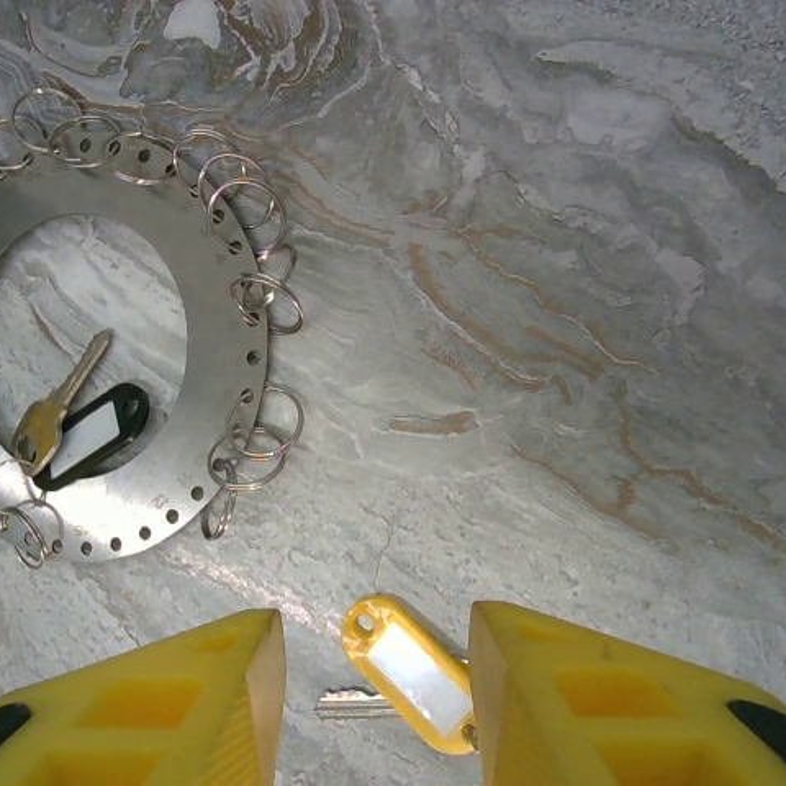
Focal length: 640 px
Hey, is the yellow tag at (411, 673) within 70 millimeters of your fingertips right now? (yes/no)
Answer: no
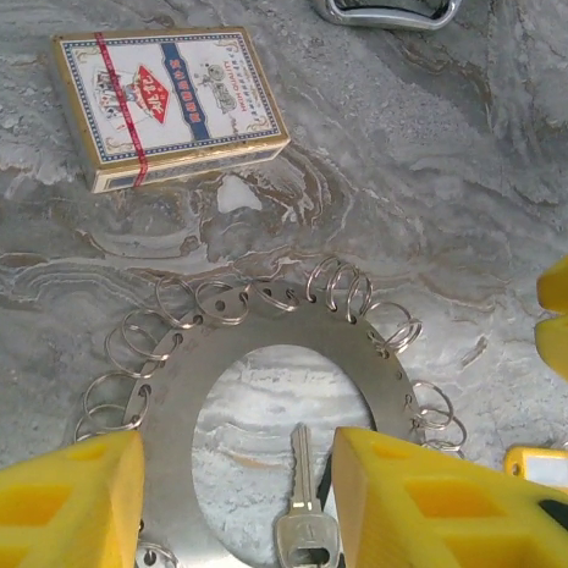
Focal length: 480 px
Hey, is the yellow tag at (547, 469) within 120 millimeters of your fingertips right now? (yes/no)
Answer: no
